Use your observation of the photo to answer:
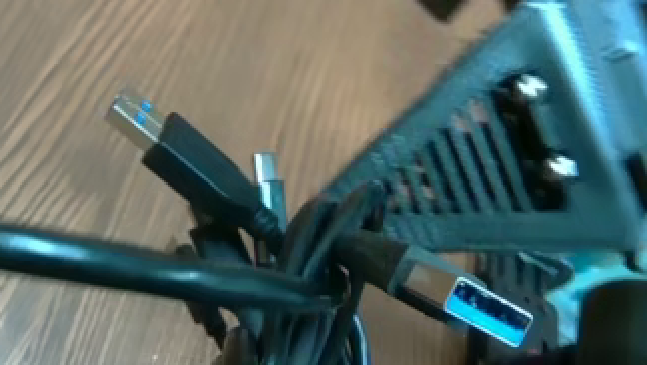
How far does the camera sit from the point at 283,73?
547 mm

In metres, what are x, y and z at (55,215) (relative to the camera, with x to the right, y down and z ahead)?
(-0.164, 0.020, 0.382)

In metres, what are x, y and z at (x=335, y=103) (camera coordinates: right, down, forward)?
(0.008, -0.066, 0.562)

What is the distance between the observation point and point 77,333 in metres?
0.35

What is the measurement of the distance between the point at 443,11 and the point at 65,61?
0.963 feet

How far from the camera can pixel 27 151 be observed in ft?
1.29

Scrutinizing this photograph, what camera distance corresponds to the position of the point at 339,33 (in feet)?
2.00

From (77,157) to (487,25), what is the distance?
0.51 m

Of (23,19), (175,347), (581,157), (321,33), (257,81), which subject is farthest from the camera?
(321,33)

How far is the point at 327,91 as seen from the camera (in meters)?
0.57

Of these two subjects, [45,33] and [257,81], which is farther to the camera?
[257,81]

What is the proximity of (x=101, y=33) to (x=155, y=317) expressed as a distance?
0.707ft

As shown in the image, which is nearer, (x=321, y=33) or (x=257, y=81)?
(x=257, y=81)

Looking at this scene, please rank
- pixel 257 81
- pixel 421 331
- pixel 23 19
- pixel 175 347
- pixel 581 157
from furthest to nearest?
pixel 257 81 → pixel 421 331 → pixel 23 19 → pixel 175 347 → pixel 581 157

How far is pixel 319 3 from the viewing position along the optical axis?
61.7 centimetres

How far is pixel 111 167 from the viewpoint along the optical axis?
419 mm

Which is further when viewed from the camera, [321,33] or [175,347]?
[321,33]

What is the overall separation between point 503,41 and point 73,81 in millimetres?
340

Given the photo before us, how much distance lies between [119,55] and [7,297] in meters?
0.20

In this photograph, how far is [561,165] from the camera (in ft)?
0.57

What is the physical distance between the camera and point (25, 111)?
15.92 inches

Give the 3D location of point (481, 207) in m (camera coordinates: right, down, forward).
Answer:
(0.043, 0.007, 0.184)

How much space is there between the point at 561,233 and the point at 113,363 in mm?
275
